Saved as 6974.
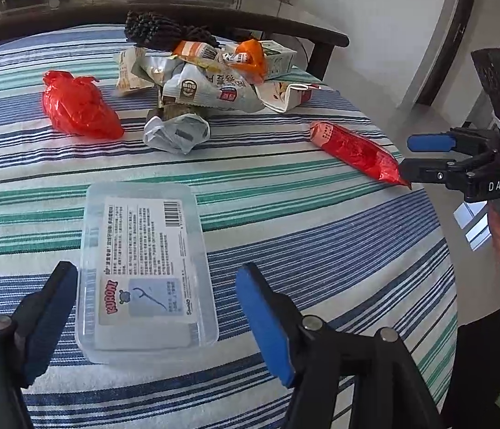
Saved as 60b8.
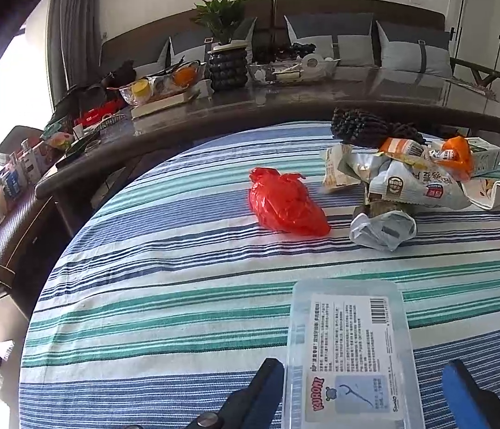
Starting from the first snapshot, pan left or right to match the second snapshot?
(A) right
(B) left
B
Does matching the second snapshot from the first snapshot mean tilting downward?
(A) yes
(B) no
B
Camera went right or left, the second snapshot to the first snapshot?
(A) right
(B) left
A
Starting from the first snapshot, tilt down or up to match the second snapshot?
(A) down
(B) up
B
